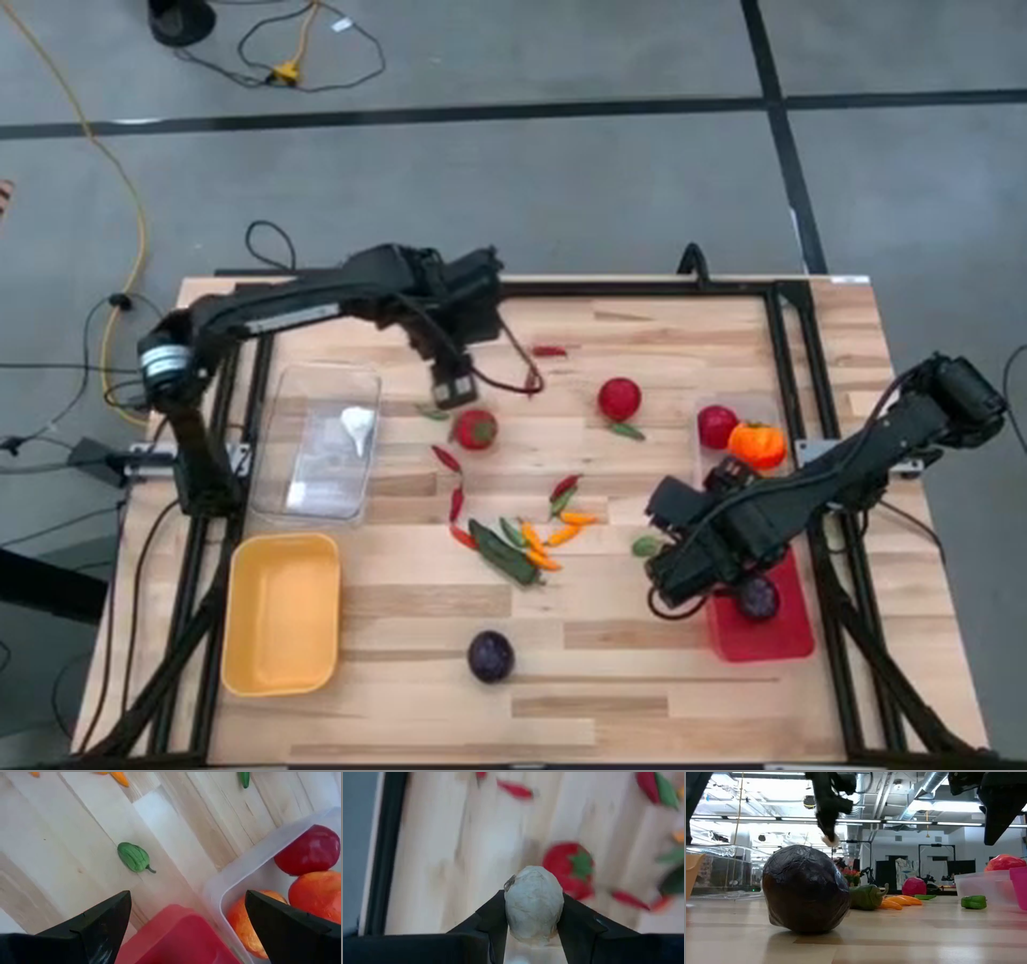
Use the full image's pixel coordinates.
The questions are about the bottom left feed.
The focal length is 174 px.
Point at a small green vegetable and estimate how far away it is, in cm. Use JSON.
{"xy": [134, 857], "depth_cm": 19.0}
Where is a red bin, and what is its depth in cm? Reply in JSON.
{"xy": [181, 937], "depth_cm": 22.9}
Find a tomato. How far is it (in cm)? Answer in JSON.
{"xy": [312, 849], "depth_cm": 19.3}
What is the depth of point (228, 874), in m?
0.217
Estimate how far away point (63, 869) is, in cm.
18.9
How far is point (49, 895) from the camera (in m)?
0.188
